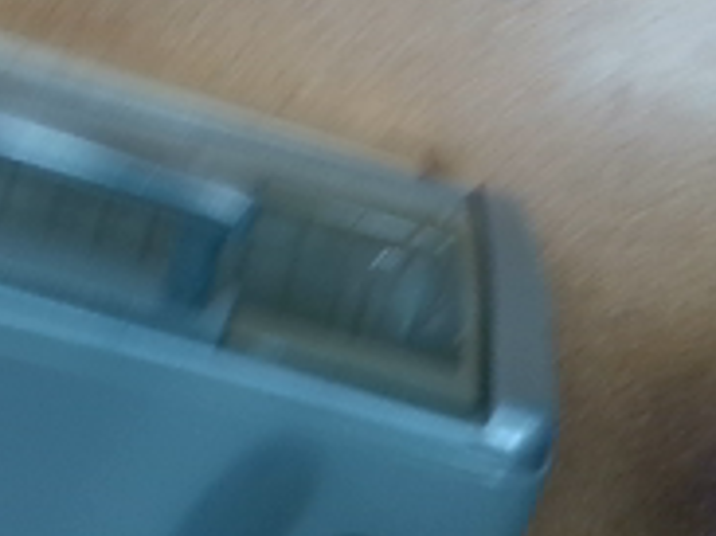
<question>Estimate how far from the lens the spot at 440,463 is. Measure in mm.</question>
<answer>334 mm.</answer>
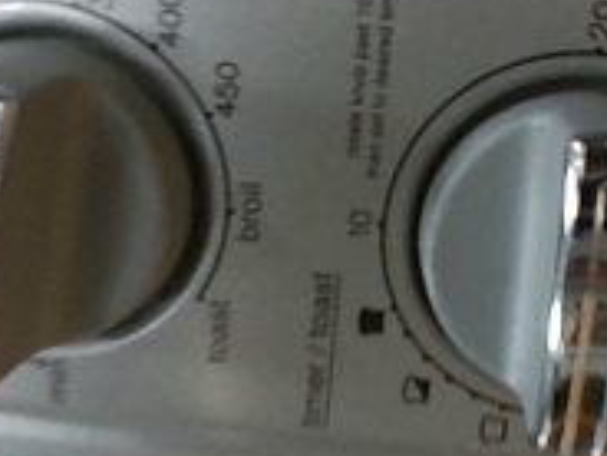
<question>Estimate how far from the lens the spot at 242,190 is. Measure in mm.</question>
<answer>116 mm.</answer>
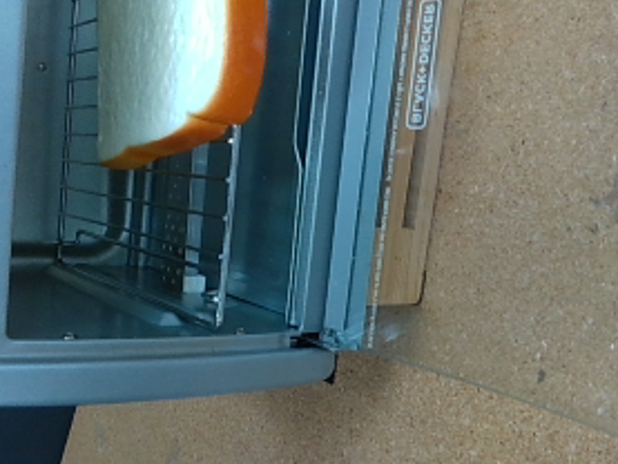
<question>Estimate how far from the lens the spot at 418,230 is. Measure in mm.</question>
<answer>388 mm.</answer>
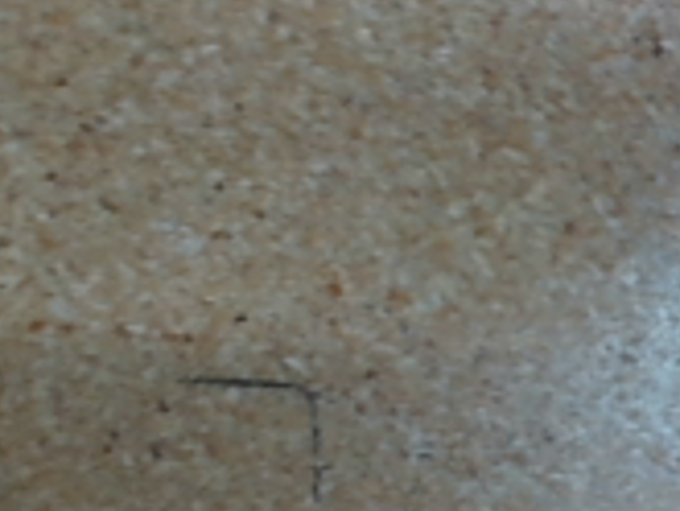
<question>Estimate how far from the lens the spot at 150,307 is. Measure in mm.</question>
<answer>161 mm.</answer>
